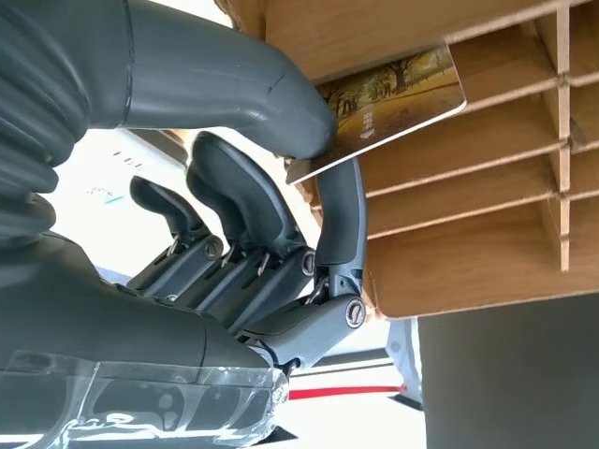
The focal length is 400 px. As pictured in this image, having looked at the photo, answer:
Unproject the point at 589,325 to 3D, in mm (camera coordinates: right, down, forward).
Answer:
(182, 63, 238)

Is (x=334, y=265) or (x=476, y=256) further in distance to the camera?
(x=476, y=256)

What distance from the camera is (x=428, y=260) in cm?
22.7

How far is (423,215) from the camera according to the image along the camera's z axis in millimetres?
184

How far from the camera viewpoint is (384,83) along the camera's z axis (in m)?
0.13

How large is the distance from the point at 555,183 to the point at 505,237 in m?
0.06

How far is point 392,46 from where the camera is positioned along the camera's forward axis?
0.13 m

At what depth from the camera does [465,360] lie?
255mm

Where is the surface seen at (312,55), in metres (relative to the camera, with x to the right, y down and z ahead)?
(0.005, -0.062, 0.148)

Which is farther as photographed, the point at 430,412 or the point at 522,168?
the point at 430,412

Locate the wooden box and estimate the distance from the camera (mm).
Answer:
(533, 140), 152 mm

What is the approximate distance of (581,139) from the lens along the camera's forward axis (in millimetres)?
145

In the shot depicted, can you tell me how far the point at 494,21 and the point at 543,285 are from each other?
5.43 inches

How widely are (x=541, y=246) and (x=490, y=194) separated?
0.191 feet

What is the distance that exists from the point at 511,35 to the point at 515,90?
0.03m

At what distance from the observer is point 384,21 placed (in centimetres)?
13.8

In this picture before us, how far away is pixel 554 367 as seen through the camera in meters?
0.23
